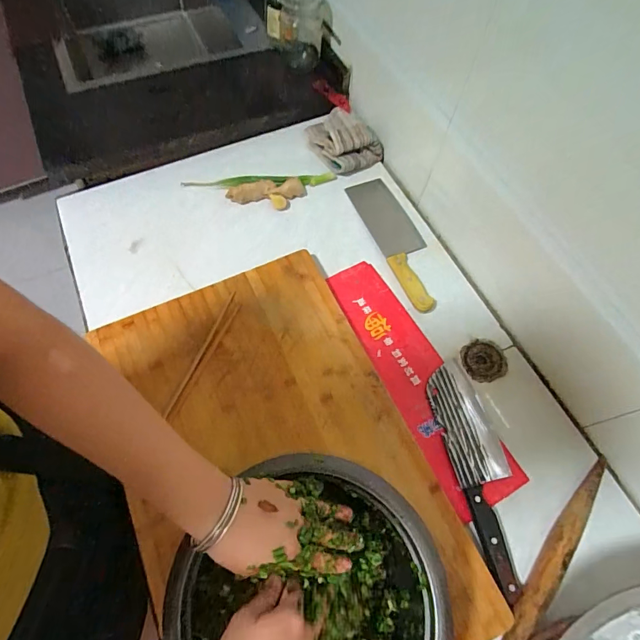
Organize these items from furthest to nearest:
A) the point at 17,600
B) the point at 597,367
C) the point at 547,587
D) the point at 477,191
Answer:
the point at 477,191
the point at 597,367
the point at 547,587
the point at 17,600

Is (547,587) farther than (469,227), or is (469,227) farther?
(469,227)

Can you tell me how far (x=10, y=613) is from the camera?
0.331 metres

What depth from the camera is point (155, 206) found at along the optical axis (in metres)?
0.746

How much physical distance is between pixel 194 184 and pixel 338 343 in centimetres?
43.5

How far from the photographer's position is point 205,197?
2.469 ft

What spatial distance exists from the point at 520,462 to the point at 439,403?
0.131m

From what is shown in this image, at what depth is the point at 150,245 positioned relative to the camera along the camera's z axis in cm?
70.7

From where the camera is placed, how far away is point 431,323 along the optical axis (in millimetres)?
657

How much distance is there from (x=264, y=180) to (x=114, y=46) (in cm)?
86.7

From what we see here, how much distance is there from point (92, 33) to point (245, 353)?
1.233 meters

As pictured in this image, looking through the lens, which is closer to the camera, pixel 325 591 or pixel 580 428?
pixel 325 591

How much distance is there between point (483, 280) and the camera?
2.311 feet

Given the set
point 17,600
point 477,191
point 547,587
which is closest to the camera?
point 17,600

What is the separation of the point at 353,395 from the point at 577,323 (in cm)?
31.9

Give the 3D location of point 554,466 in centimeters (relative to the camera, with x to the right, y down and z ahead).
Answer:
(31.4, 19.7, 55.0)

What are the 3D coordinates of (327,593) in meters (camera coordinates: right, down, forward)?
(0.007, 0.255, 0.372)

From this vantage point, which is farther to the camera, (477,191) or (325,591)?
(477,191)

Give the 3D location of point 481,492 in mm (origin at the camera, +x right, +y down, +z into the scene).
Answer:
(209, 225, 528)

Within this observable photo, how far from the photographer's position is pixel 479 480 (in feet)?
1.777

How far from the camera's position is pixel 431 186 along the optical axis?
70.6cm

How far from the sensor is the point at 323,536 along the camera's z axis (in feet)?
1.198

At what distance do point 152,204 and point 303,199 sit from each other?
28.4 cm
